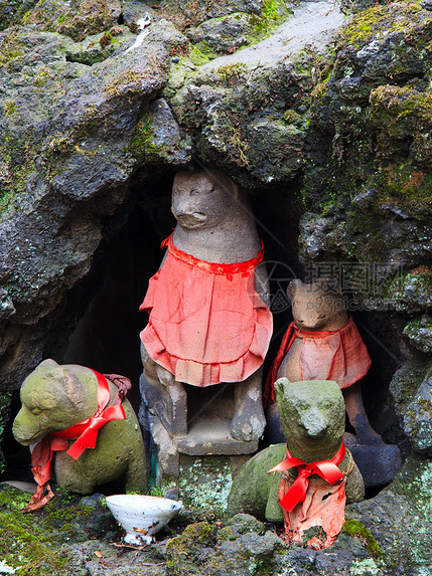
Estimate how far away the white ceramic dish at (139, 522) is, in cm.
294.1
